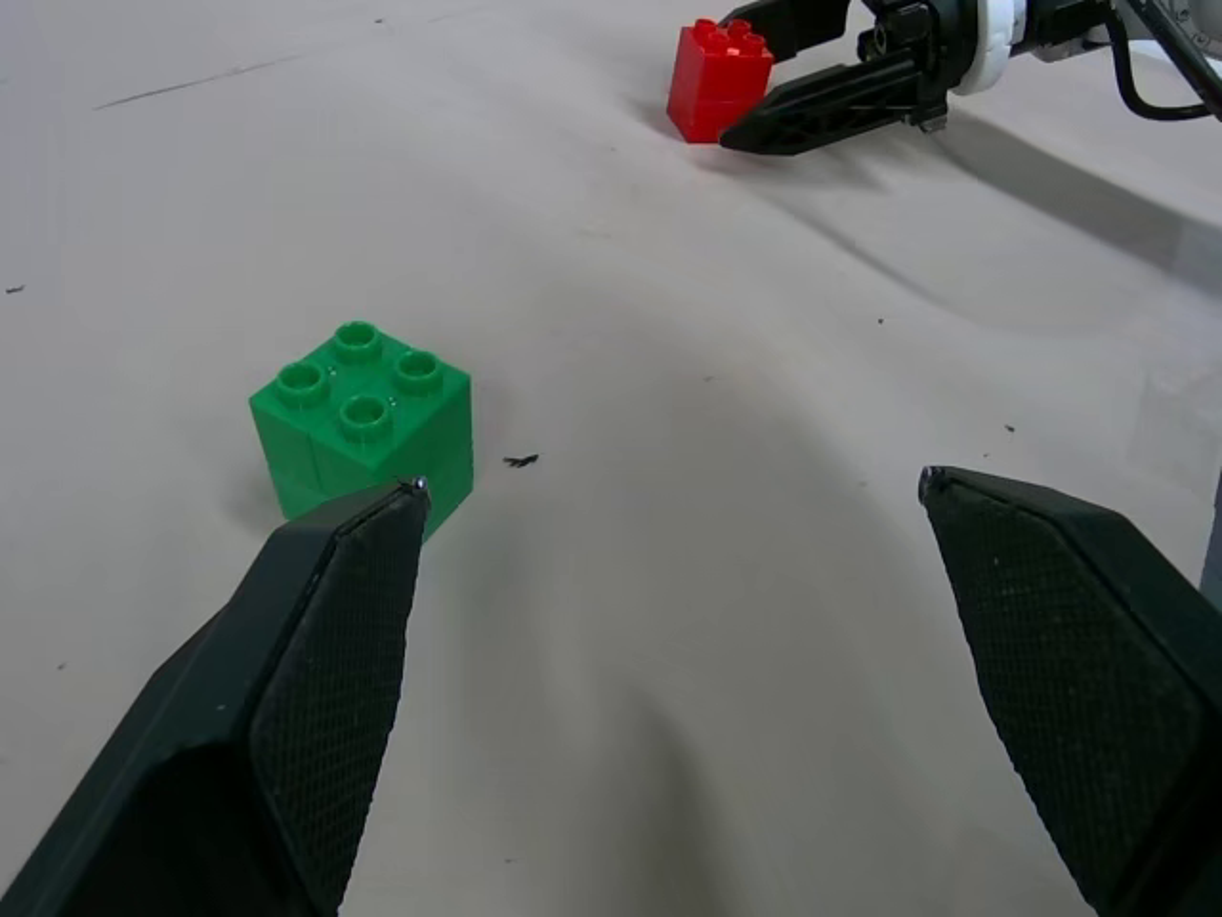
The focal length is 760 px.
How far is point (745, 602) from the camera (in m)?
0.174
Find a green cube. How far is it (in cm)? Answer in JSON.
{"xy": [367, 411], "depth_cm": 14.7}
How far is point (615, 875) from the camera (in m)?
0.131
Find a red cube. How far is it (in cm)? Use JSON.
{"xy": [722, 65], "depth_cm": 29.1}
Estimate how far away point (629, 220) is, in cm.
27.4
